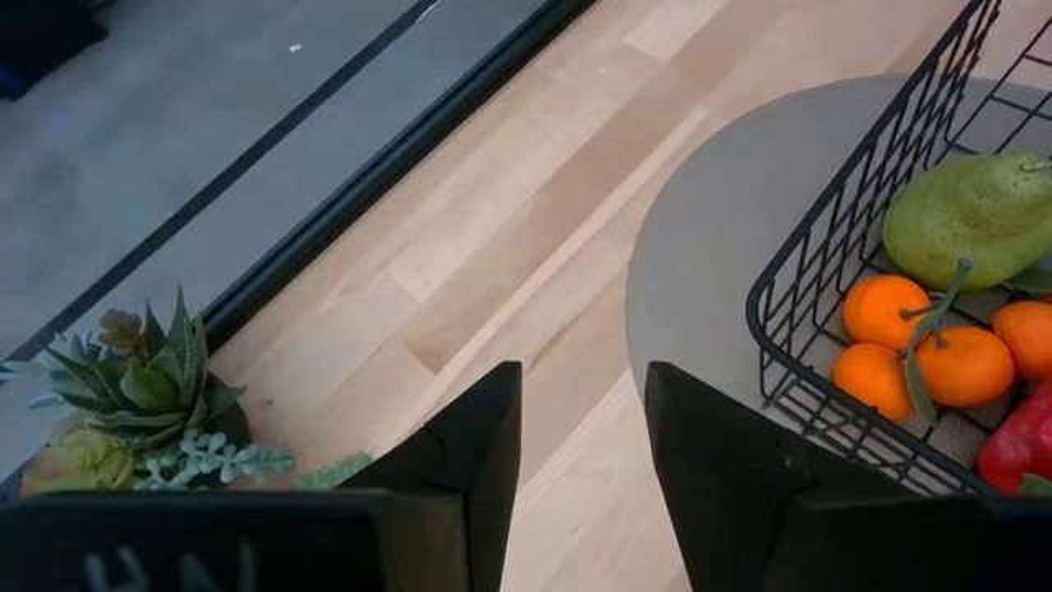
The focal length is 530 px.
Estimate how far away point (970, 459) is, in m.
0.29
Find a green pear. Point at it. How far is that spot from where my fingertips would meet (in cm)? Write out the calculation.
Where the fingertips would meet: pixel (579, 393), depth ≈ 11.0 cm
Green pear: pixel (978, 216), depth ≈ 27.0 cm
Forward = object depth - fingertip depth = 27.0 - 11.0 = 16.0 cm
Right of the fingertips ≈ 22.1 cm
Down from the fingertips ≈ -6.2 cm
Straight-line distance = √(forward² + right² + down²) = √(16.0² + 22.1² + (-6.2)²) = 28.0 cm
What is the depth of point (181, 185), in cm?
175.1
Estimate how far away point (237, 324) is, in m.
0.41
